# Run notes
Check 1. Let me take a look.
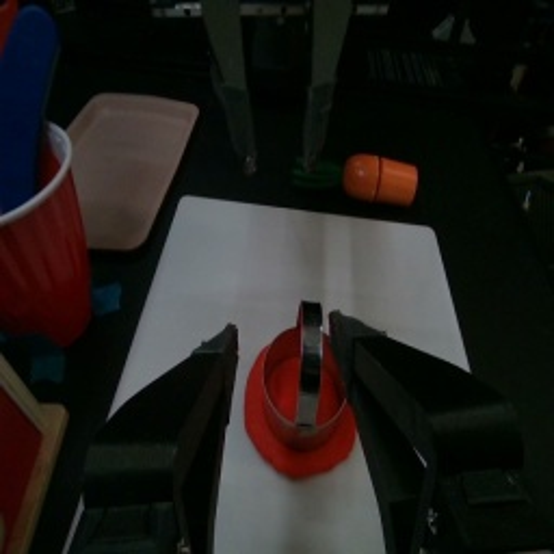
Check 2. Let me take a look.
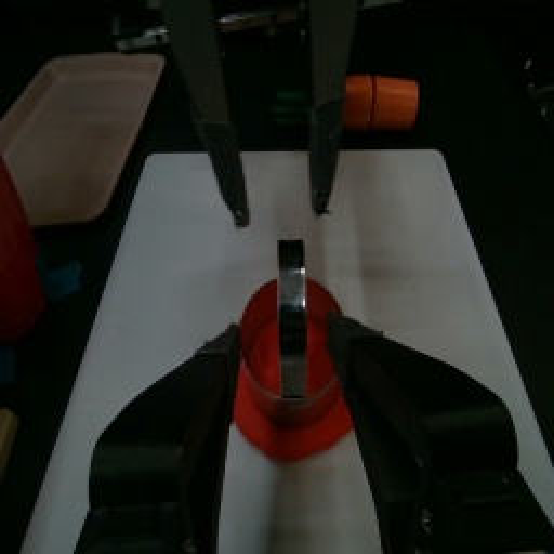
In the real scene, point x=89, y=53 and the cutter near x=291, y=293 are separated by seventeen inches, point to point.
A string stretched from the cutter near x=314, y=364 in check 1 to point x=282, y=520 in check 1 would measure three inches.
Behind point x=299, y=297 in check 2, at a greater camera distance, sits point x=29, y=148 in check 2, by eight inches.
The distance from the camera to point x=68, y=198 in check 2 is eleven inches.
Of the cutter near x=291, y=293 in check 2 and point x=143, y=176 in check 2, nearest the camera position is the cutter near x=291, y=293 in check 2.
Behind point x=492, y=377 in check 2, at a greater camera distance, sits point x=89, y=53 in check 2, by nine inches.
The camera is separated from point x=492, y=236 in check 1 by thirteen inches.
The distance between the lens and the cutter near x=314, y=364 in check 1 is seven inches.
